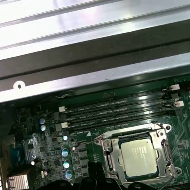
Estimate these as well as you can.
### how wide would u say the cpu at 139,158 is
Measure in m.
~0.042 m

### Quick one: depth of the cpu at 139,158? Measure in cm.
~19.5 cm

